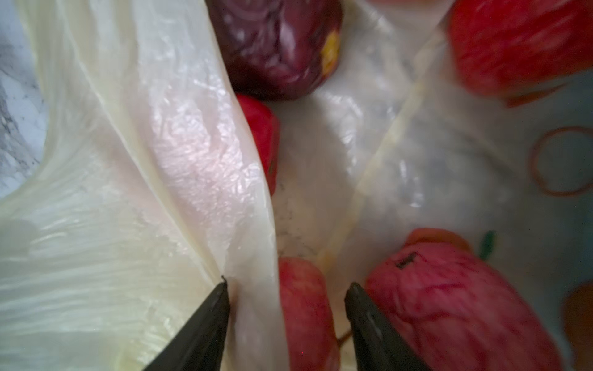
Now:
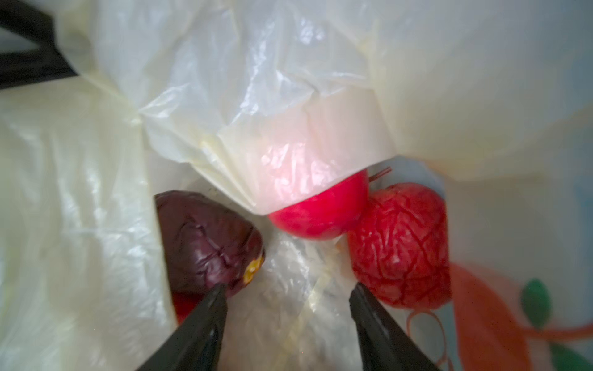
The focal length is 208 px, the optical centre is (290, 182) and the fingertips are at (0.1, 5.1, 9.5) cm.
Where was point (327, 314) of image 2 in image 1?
[415, 145]
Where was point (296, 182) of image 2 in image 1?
out of view
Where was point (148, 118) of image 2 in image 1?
out of view
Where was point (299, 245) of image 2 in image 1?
[376, 61]
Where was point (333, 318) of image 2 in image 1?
[423, 150]
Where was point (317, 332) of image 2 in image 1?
[400, 168]
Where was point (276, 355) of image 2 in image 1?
[349, 197]
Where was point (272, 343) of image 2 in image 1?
[342, 183]
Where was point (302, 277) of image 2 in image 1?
[382, 103]
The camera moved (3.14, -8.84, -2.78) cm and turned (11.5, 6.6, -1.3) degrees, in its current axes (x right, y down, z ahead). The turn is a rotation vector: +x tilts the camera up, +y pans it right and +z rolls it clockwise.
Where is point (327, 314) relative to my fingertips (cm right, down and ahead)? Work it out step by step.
Match in image 1: (415, 145)
Lens distortion: small, but non-square pixels can throw off triangulation
Estimated depth ≈ 16.1 cm
Right of the camera ≈ 2.9 cm
Down from the camera ≈ 9.5 cm
Offset = (right, down, depth) - fingertips = (2.9, 9.5, 16.1) - (0.1, 5.1, 9.5) = (2.8, 4.4, 6.6) cm
Between the fingers? no
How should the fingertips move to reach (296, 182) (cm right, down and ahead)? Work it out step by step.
Match in image 1: out of view, so can't triangulate
Estimated depth ≈ 8.0 cm
Right of the camera = (x - centre x) · depth / focal length = (296 - 290) · 8.0 / 208 = 0.2 cm
Down from the camera = (y - centre y) · depth / focal length = (182 - 182) · 8.0 / 208 = 0.0 cm
Offset = (right, down, depth) - fingertips = (0.2, 0.0, 8.0) - (0.1, 5.1, 9.5) = (0.1, -5.1, -1.5) cm
Between the fingers? no
